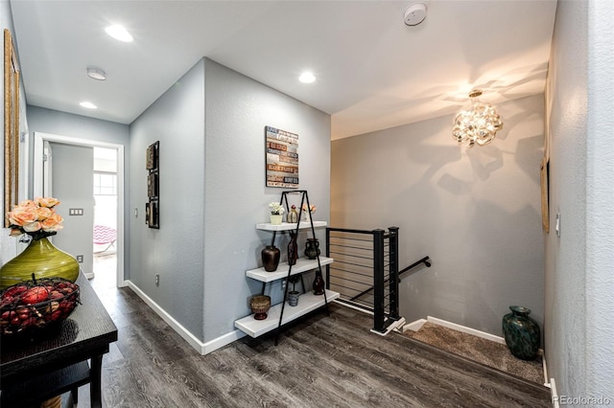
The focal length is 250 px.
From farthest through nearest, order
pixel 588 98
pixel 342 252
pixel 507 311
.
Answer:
pixel 342 252 > pixel 507 311 > pixel 588 98

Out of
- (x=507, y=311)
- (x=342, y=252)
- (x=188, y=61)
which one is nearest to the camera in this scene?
(x=188, y=61)

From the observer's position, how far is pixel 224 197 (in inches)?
91.1

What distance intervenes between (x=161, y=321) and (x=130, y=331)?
0.93 feet

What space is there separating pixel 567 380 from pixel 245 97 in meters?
2.96

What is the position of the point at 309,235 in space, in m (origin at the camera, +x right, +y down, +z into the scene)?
(0.03, 0.40, 3.23)

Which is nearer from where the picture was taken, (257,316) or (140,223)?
(257,316)

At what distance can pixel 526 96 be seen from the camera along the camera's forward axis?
3.00 m

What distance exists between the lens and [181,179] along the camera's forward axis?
8.19ft

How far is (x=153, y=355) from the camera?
2162mm

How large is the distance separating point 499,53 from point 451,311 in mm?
3090

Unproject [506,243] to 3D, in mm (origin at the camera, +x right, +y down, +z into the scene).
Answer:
(2441, 488, 3123)

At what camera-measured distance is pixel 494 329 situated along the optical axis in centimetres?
319

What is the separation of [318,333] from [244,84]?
2553mm

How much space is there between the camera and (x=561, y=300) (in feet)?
4.83

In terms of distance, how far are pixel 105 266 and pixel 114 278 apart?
119 centimetres

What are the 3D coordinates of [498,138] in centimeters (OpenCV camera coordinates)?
(241, -83, 321)

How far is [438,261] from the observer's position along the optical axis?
3627 millimetres

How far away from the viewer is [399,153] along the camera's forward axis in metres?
4.02

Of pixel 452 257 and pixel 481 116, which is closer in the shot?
pixel 481 116

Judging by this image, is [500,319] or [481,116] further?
[500,319]

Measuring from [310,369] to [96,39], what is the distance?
303 centimetres

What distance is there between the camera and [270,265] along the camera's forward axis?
2.45 metres
